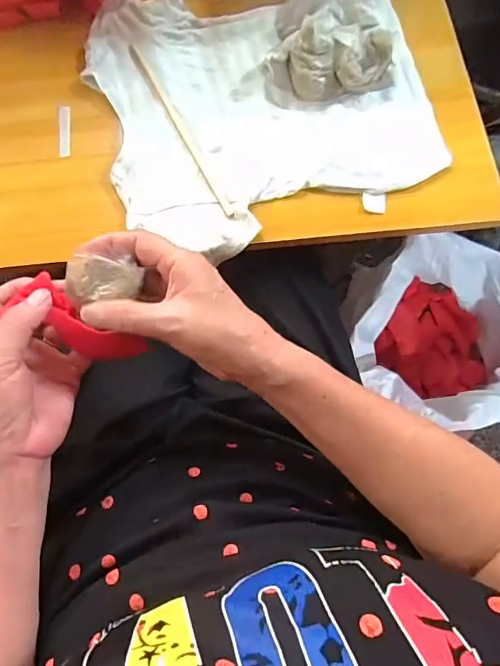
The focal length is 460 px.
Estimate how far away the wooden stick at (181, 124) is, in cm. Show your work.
Endpoints: (131, 45), (233, 218)
Actual size ~ 19.7 cm
Size in the image = sqrt((233 - 131)**2 + (218 - 45)**2) = 201 px
Distance = focal length * actual size / size in the image = 460 * 19.7 / 201 = 45.1 cm
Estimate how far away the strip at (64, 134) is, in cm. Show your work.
Endpoints: (64, 105), (64, 158)
Actual size ~ 5.3 cm
Size in the image = 158 - 105 = 53 px
Distance = focal length * actual size / size in the image = 460 * 5.3 / 53 = 46.0 cm
